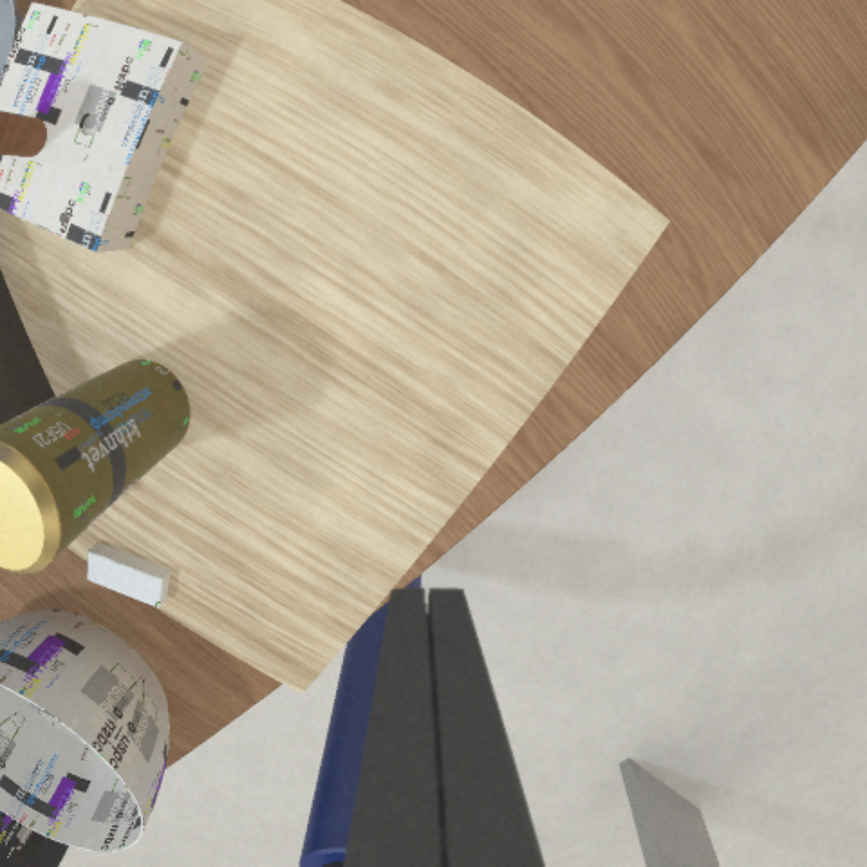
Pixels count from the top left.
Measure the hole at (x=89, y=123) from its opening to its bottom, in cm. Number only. 0.4
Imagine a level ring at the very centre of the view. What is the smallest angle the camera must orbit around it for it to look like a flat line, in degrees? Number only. 71
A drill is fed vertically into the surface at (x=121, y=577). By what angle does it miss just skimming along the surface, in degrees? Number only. 89
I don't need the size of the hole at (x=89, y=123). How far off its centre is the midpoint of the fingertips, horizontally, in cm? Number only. 20.8
